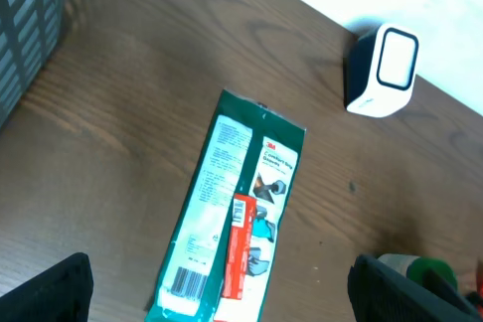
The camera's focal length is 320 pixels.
Is the green pack at (251, 147) on the gripper's right or left side?

right

Would the gripper still be short of the green pack at (251, 147) after advancing 50 centimetres in the direction it points?

nope

